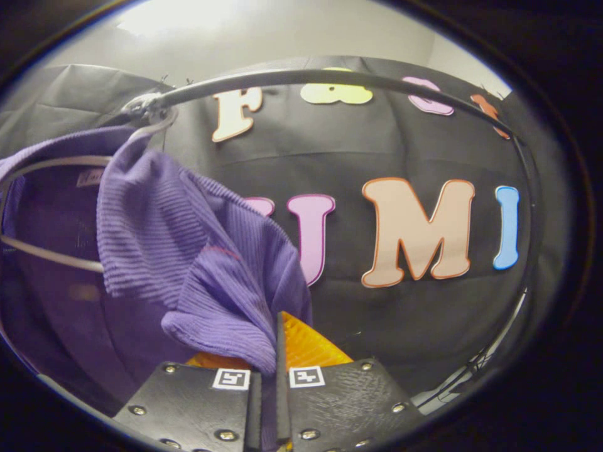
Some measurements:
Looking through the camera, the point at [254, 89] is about 23.5 inches away.
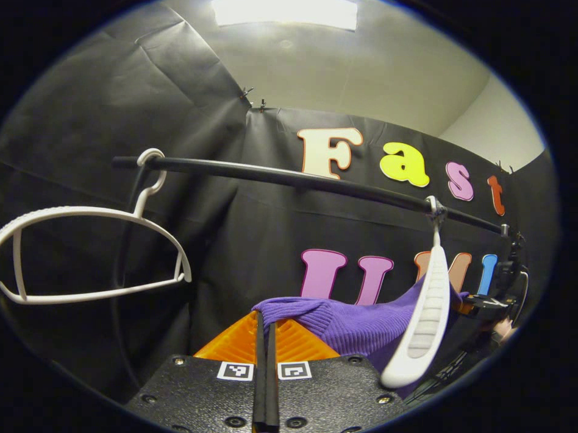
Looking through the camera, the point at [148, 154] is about 6.0 inches away.
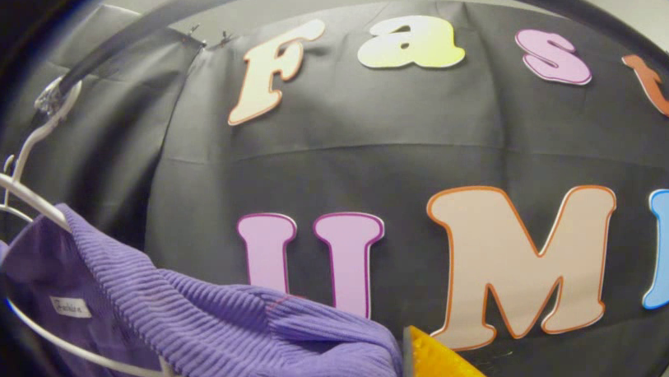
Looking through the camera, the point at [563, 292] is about 10.8 inches away.
